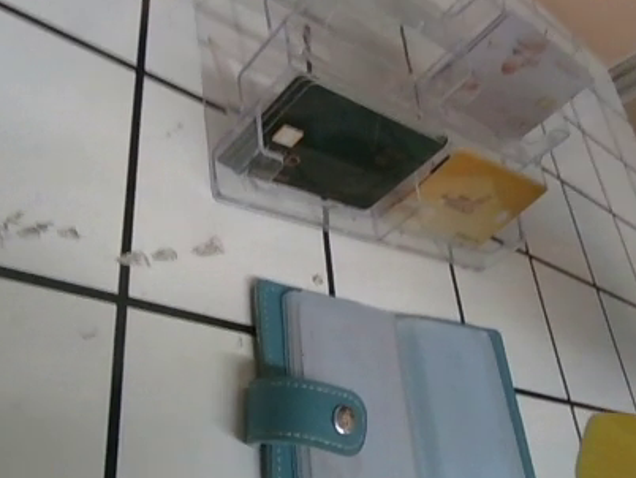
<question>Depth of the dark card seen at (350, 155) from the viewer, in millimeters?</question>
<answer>Along the camera's viewing axis, the dark card seen at (350, 155) is 273 millimeters out.</answer>
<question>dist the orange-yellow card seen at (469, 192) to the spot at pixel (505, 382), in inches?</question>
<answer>Going straight from the orange-yellow card seen at (469, 192) to the spot at pixel (505, 382) covers 3.8 inches.</answer>
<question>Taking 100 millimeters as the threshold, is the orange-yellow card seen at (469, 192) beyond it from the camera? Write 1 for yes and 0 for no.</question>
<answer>1</answer>
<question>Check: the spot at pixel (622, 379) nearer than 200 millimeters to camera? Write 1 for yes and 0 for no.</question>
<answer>0</answer>
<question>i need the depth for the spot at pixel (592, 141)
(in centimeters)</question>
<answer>The distance between the lens and the spot at pixel (592, 141) is 66.4 centimeters.</answer>
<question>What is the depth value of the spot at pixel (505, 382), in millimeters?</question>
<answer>The spot at pixel (505, 382) appears at a camera distance of 318 millimeters.</answer>
